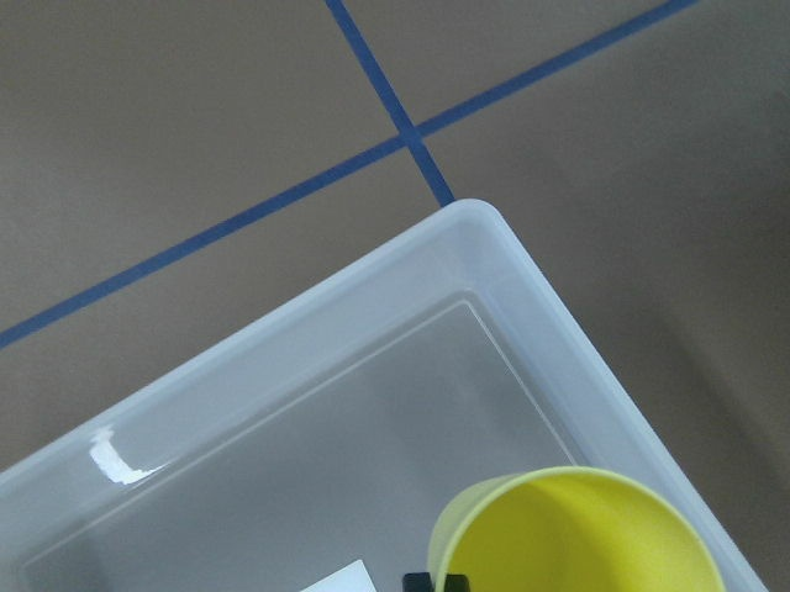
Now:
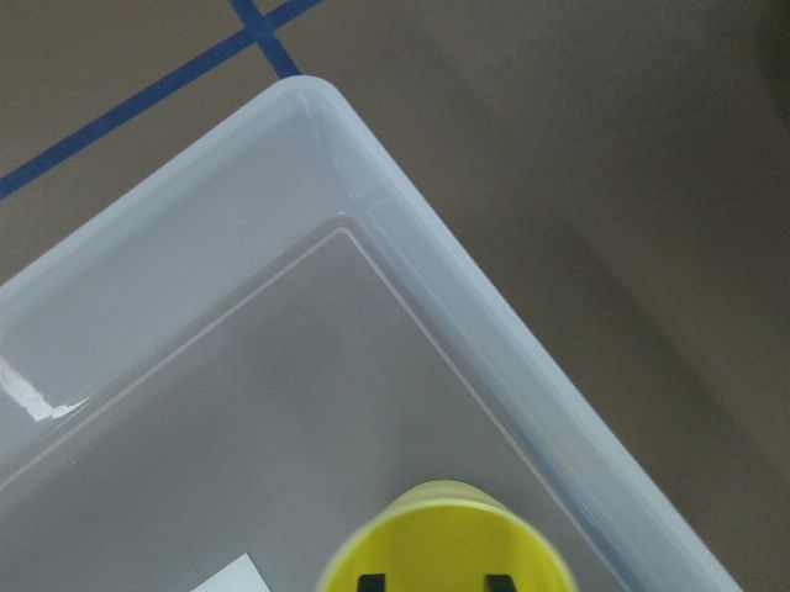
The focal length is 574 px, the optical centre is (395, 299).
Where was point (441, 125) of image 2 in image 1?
[551, 225]
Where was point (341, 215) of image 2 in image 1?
[464, 290]
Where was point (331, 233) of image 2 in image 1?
[455, 304]
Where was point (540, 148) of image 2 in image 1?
[634, 252]
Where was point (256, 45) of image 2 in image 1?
[406, 148]
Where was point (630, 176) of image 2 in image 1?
[710, 283]
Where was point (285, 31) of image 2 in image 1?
[432, 140]
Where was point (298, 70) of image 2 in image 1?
[440, 173]
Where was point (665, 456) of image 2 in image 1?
[726, 526]
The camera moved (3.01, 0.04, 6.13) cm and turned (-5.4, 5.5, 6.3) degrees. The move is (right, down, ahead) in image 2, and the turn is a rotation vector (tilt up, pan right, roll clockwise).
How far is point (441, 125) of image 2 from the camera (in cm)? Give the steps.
Match in image 1: (551, 225)
Lens distortion: small
Without the rotation = (551, 225) rotated by (5.4, -5.5, -6.3) degrees = (484, 158)
Parallax in x = 484 − 441 = 43 px
Pixels from centre = 484 − 395 = 89 px
Depth = (focal length × move right − pixels from centre × move ahead) ÷ parallax = (574 × 3.01 − 89 × 6.13) ÷ 43 = (1727.74 − 545.57) ÷ 43 = 1182.17 ÷ 43 = 27.5 cm
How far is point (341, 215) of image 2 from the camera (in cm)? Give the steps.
Match in image 1: (464, 290)
Lens distortion: small
Without the rotation = (464, 290) rotated by (5.4, -5.5, -6.3) degrees = (405, 231)
Parallax in x = 405 − 341 = 64 px
Pixels from centre = 405 − 395 = 10 px
Depth = (focal length × move right − pixels from centre × move ahead) ÷ parallax = (574 × 3.01 − 10 × 6.13) ÷ 64 = (1727.74 − 61.3) ÷ 64 = 1666.44 ÷ 64 = 26.0 cm
